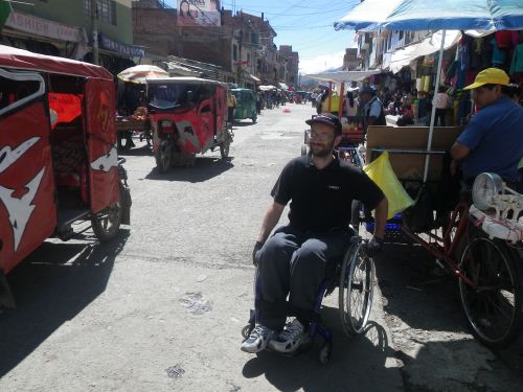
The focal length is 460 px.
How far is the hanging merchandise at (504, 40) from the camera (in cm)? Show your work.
Edges: (494, 37), (514, 37)
Real size ~ 28.8 cm
Apparent size = 514 - 494 = 20 px
Depth = focal length * real size / apparent size = 460 * 28.8 / 20 = 662.4 cm
